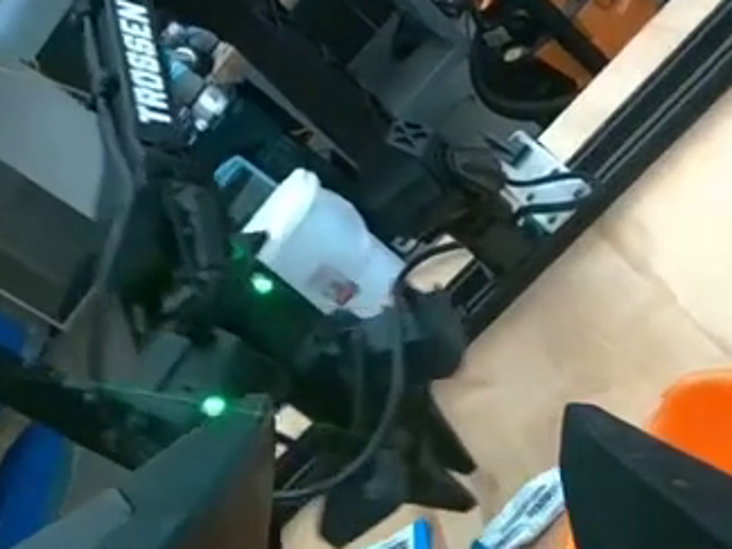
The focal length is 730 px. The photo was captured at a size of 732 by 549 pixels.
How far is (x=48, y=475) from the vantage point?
381.2cm

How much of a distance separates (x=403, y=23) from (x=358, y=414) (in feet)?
9.74

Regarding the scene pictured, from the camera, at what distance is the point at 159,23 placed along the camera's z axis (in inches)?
19.23

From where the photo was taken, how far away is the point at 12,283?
4.93m

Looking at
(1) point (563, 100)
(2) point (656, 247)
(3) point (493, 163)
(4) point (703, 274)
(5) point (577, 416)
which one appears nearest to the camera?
(5) point (577, 416)

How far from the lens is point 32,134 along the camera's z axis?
15.922 ft

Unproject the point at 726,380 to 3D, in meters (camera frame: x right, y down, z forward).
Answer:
(0.133, 0.039, 0.269)

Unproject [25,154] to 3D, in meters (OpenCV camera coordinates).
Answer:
(-2.277, -0.798, 4.874)

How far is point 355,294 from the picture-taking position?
2.48 metres

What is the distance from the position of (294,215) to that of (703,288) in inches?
76.47

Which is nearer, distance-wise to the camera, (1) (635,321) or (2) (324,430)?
(2) (324,430)

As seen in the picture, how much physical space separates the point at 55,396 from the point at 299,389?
0.32m

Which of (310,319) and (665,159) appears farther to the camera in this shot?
(665,159)

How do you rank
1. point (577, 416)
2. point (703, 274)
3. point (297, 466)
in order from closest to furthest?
point (577, 416), point (703, 274), point (297, 466)

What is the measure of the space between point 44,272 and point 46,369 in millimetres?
4752

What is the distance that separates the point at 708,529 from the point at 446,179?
52.7 cm

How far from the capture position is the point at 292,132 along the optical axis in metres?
2.73

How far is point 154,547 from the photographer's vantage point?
6.1cm

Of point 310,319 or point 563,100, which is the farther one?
point 563,100

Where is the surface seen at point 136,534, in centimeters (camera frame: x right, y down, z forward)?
(-2.0, 2.3, 6.3)

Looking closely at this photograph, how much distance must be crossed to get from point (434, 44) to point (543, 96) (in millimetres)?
952

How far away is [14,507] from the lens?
3592 millimetres

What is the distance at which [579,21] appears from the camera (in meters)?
1.95
